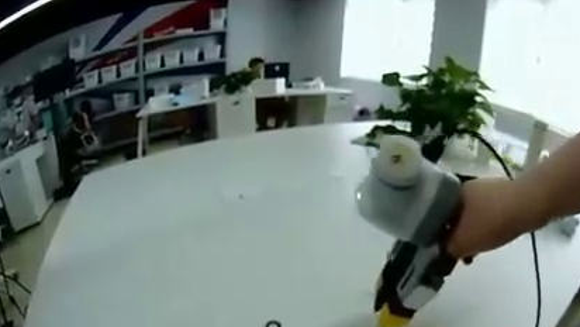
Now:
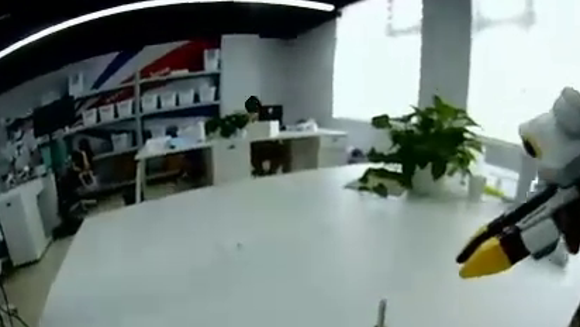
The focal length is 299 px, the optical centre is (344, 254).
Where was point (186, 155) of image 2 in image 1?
[189, 112]
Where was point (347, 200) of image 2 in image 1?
[353, 155]
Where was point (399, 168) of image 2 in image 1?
[408, 126]
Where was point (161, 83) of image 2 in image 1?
[165, 42]
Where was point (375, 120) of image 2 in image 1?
[385, 77]
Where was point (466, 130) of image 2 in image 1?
[478, 93]
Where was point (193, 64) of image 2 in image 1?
[198, 23]
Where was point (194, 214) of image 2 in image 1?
[197, 168]
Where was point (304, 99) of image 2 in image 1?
[312, 56]
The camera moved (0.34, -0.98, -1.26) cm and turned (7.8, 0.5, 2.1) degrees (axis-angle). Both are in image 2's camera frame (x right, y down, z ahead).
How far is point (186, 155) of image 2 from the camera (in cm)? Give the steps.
Match in image 1: (189, 112)
Lens distortion: too large to triangulate
Depth by eye ≈ 386.1 cm
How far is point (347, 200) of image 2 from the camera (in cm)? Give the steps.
Match in image 1: (353, 155)
Lens distortion: small
Corrected for the turn = (353, 155) rotated by (-7.8, -0.5, -2.1) degrees = (347, 198)
Parallax in y = 198 - 200 = -2 px, too small to triangulate
Depth by eye ≈ 95.9 cm
